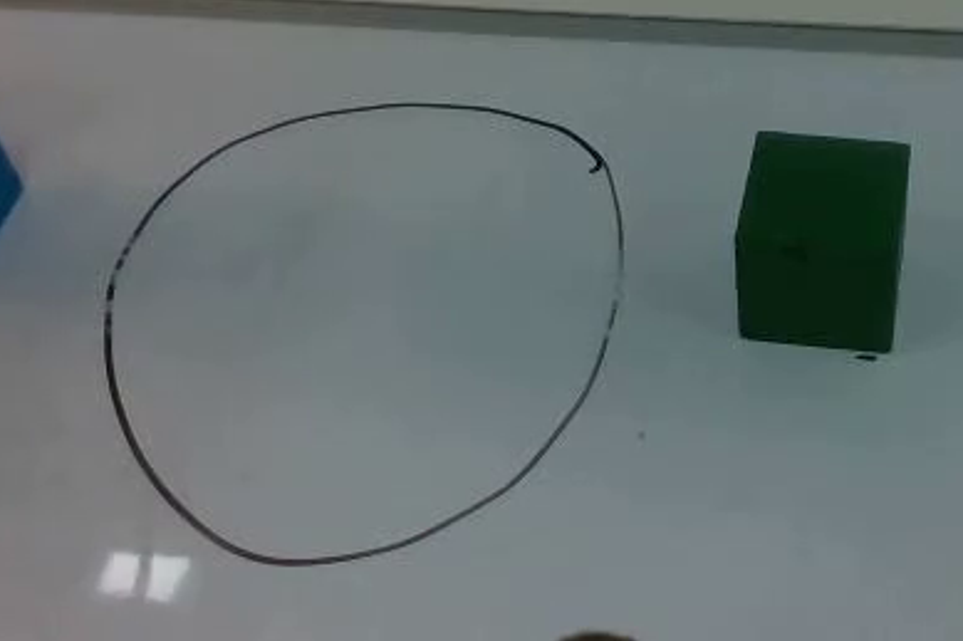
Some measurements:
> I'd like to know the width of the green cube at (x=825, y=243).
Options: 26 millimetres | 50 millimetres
50 millimetres
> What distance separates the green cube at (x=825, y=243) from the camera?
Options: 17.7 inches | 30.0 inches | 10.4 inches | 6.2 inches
17.7 inches
